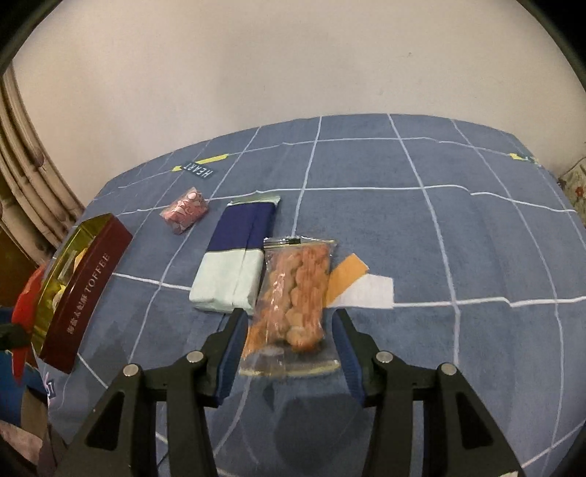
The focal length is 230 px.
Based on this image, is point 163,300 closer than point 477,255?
No

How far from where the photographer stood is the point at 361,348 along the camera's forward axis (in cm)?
8.0

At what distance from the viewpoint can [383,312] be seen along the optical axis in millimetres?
130

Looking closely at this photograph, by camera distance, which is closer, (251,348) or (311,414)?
(311,414)

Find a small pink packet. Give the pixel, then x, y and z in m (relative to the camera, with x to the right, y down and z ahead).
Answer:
(185, 213), at (-0.115, -0.045, 0.228)

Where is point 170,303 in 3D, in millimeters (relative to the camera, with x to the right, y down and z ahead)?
(-106, 45, 178)

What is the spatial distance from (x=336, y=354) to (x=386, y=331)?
0.04 m

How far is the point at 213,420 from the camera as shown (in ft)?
0.36

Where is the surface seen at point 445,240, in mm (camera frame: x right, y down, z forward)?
(124, -11, 148)

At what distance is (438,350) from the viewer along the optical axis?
10.3 centimetres

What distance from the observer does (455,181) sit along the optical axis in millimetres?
186

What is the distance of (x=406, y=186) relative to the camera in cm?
19.6

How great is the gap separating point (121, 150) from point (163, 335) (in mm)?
676

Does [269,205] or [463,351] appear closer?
[463,351]

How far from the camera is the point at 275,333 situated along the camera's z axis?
0.12m

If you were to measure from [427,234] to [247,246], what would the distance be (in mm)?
146

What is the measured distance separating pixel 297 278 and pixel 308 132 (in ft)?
0.94

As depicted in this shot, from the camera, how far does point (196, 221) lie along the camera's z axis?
0.25m
